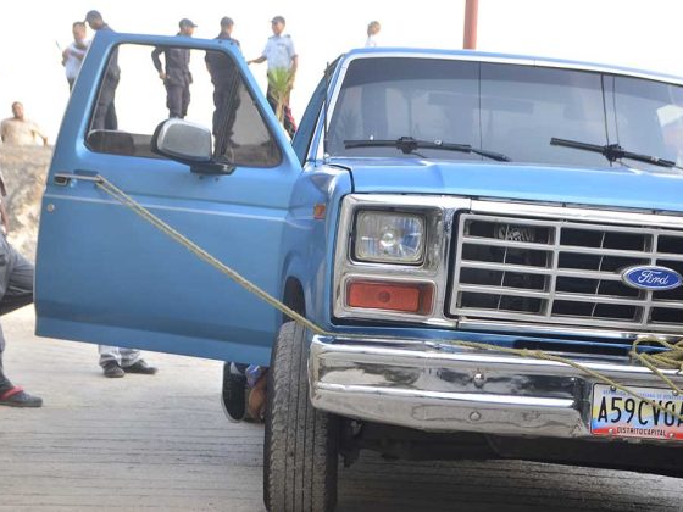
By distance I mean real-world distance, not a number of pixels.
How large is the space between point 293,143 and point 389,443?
4334 millimetres

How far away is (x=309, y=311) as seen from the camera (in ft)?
29.7

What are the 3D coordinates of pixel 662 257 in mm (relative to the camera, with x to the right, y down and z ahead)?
(1047, 6, 8333)

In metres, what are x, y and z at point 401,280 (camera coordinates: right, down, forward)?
(0.19, 0.08, 8.26)

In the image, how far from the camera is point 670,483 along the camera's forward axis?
12443 mm

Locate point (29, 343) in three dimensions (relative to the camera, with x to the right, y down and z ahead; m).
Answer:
(-2.40, 0.67, 19.70)

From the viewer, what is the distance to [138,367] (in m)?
17.2

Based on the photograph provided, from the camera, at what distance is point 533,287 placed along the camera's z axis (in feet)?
27.5

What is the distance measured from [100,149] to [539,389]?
4358 millimetres

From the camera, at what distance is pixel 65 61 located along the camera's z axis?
26534 millimetres

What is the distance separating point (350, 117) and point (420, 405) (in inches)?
121

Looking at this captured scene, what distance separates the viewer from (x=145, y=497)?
34.3 ft

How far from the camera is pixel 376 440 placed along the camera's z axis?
9114mm

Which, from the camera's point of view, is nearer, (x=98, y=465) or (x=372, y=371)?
(x=372, y=371)

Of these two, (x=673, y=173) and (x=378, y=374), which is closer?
(x=378, y=374)

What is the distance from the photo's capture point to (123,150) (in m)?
11.9

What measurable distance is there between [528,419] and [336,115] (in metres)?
3.20

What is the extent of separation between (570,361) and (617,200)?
63 centimetres

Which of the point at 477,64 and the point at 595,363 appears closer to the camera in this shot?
the point at 595,363

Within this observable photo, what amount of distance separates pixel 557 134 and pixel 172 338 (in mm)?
2086

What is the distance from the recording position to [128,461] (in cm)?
1184
